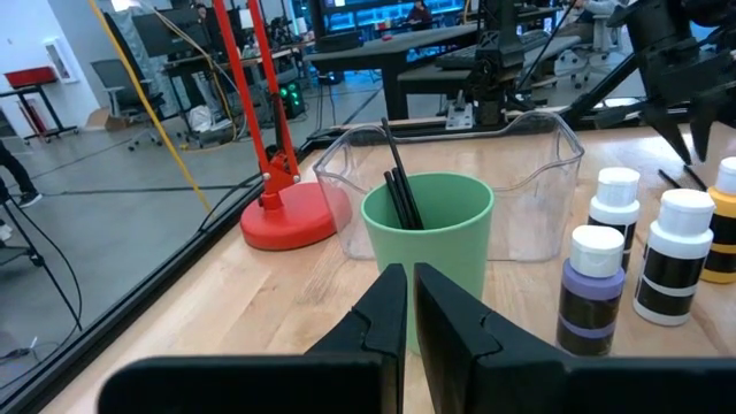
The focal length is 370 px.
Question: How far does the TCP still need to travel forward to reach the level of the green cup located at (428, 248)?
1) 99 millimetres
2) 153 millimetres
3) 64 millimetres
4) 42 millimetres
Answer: 1) 99 millimetres

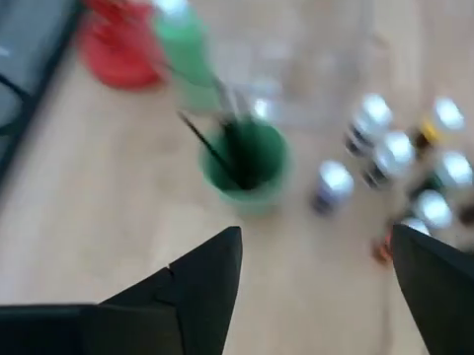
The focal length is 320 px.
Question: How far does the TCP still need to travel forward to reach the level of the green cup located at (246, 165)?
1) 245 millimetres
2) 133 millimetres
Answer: 1) 245 millimetres

